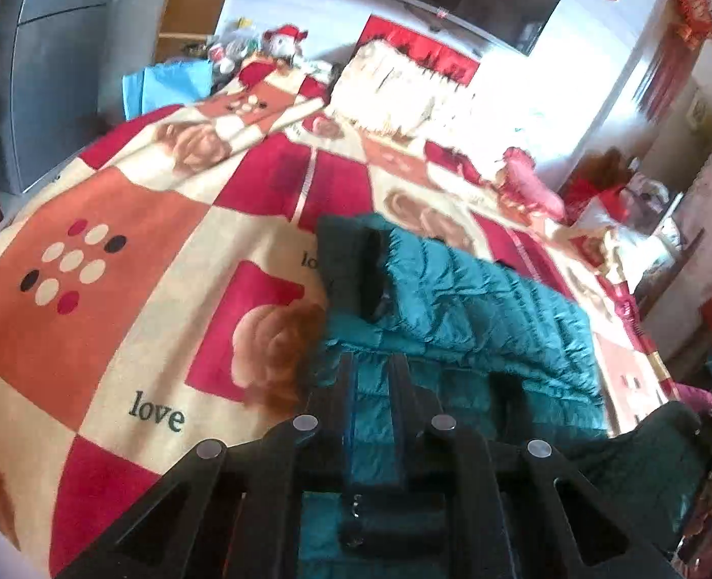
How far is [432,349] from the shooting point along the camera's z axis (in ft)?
0.98

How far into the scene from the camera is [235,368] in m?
0.26

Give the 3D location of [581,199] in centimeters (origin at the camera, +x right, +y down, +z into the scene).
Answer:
(105.8, -43.1, 115.3)

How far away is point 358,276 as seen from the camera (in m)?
0.32

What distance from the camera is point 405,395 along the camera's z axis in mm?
91

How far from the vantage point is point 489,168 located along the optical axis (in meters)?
1.09

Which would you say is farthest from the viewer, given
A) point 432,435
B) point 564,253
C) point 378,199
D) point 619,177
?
point 619,177

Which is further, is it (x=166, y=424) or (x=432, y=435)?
(x=166, y=424)

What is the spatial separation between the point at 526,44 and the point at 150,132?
49.45 inches

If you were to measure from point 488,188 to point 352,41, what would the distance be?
0.82 meters

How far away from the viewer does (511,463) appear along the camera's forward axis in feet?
0.21

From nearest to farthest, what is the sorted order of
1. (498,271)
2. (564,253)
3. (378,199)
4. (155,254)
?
(155,254) → (498,271) → (378,199) → (564,253)

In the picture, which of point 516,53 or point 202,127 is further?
point 516,53

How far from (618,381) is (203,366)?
29.19 inches

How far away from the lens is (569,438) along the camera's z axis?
0.971 feet

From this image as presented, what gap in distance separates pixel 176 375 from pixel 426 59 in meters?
1.36

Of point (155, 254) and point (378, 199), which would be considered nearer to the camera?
point (155, 254)

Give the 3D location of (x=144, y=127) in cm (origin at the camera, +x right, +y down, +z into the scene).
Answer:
(-40.5, -30.3, 43.2)

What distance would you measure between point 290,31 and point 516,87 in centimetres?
96.7

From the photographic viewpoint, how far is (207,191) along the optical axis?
1.374 feet

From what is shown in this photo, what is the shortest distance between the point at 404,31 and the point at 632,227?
1264 millimetres

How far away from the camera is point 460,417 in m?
0.27

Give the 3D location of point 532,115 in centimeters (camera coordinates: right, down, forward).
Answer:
(76.9, -77.2, 106.4)
